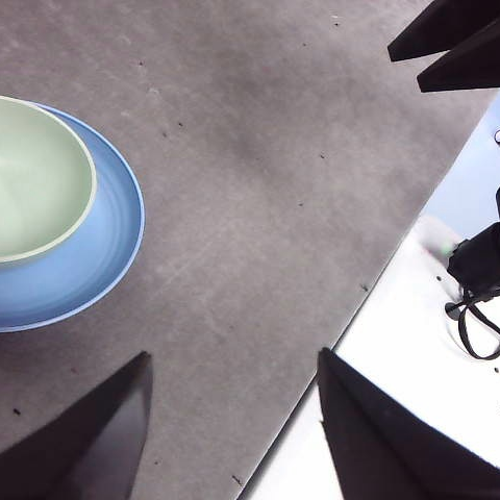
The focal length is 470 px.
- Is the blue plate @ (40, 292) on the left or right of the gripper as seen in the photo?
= left
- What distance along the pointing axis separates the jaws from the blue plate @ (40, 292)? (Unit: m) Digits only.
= 0.177
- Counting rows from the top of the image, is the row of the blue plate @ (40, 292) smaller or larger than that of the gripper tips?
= smaller
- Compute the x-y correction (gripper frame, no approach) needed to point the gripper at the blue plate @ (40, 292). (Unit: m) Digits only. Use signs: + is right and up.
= (-0.130, -0.064)
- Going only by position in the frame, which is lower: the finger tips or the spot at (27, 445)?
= the spot at (27, 445)
